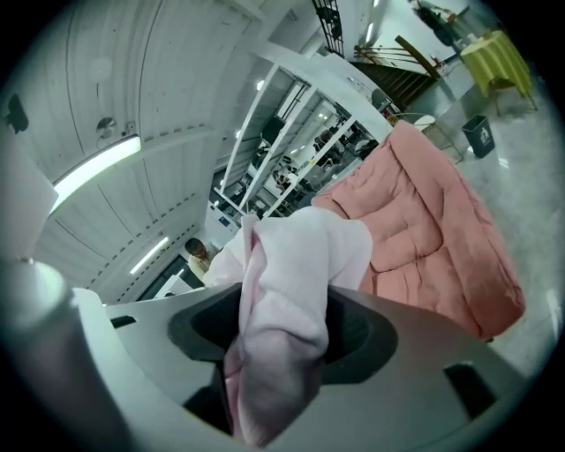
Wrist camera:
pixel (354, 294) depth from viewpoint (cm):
6.4
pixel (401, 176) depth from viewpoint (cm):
42.3
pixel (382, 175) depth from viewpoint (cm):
46.9
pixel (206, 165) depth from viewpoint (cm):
253.6
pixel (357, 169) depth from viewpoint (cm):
57.7
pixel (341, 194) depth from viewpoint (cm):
63.8
